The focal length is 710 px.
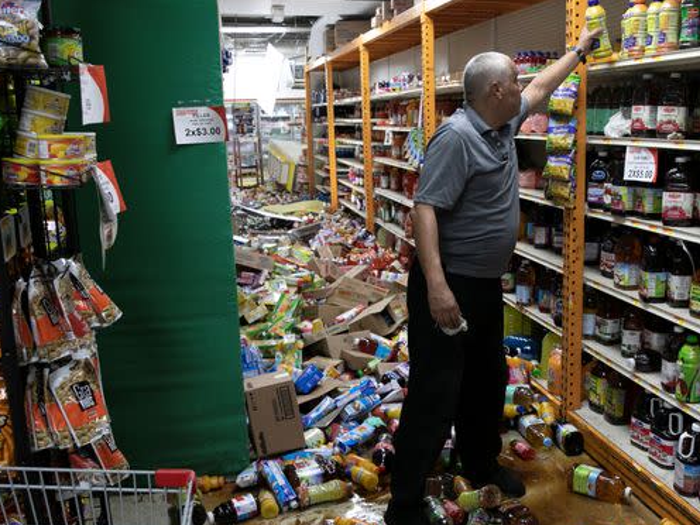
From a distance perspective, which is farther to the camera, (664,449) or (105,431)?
(664,449)

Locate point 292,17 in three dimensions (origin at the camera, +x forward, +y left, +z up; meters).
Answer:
(16.48, 1.25, 5.52)

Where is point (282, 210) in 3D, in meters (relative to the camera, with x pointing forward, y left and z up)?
(11.97, 1.08, 0.84)

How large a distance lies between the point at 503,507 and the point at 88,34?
2.88 m

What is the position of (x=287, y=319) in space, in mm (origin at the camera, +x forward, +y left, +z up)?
(5564, 474, -443)

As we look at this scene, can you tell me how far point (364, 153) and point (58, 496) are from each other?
817cm

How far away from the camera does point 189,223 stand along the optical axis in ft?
11.8

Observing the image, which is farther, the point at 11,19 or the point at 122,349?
the point at 122,349

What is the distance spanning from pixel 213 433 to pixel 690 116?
2.88m

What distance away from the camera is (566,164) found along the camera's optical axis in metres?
3.80

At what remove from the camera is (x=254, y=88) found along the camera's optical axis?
14.7 metres

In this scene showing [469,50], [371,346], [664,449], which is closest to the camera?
[664,449]

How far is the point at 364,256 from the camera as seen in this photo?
8.65m

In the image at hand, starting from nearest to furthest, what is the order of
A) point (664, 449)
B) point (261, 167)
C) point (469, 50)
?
point (664, 449), point (469, 50), point (261, 167)

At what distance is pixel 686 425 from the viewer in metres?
3.23

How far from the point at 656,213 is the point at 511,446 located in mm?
1509

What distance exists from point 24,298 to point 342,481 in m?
1.87

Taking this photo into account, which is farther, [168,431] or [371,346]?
[371,346]

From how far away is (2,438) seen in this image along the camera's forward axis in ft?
7.76

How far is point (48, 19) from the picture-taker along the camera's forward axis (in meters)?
2.77

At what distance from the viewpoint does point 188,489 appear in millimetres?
1632

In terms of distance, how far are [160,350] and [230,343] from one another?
13.3 inches

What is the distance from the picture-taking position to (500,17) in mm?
6550
